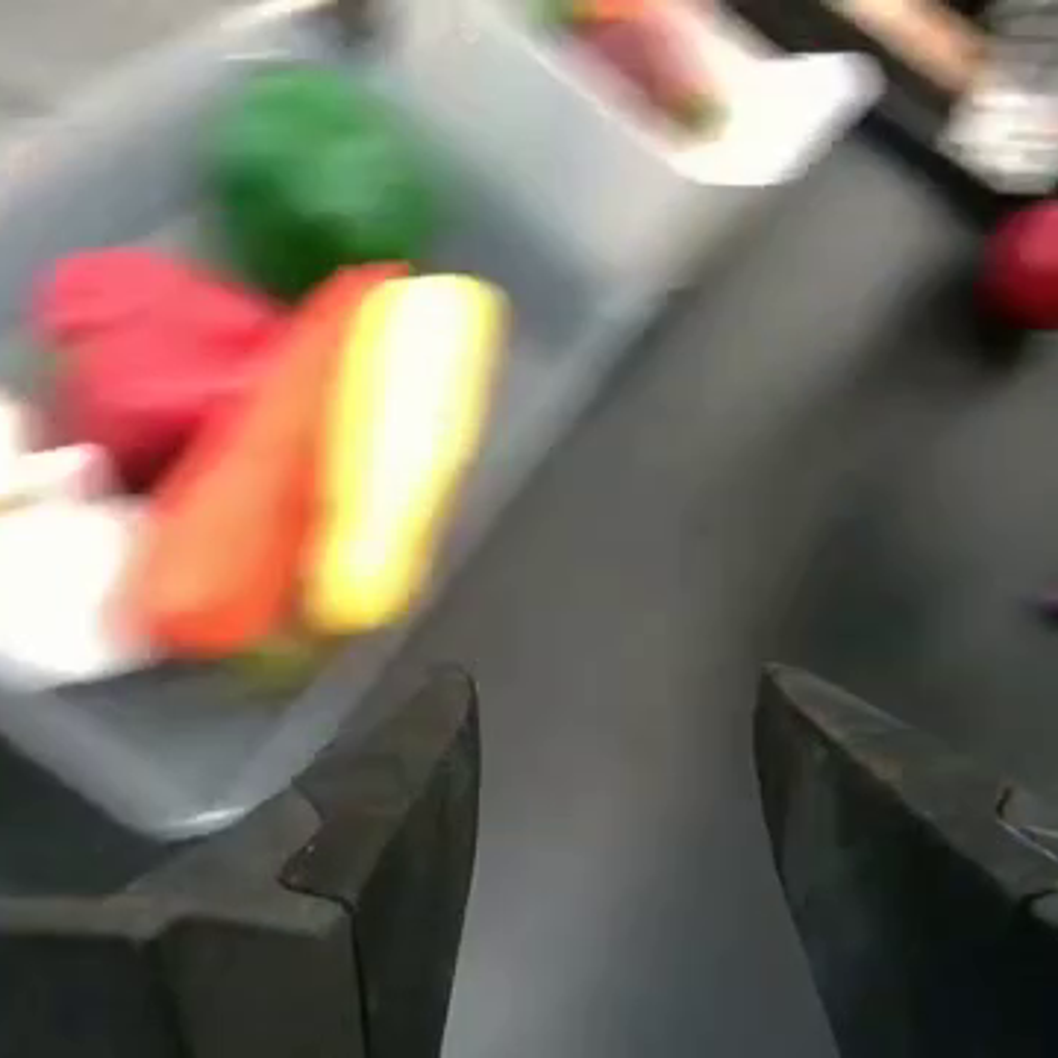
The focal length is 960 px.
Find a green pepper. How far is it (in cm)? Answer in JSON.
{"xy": [315, 171], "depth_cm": 32.3}
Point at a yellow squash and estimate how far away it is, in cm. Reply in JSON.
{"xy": [398, 439], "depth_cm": 29.0}
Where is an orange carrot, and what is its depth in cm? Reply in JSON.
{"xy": [248, 471], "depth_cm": 27.2}
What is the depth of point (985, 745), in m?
0.398
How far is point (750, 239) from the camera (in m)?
0.491
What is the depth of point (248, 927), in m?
0.044
